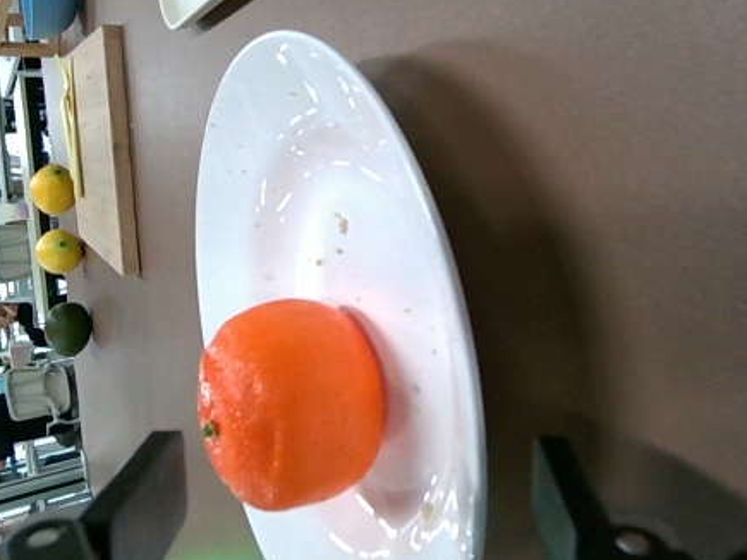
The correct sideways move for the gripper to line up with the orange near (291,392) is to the left.
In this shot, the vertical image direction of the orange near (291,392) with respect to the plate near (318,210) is down.
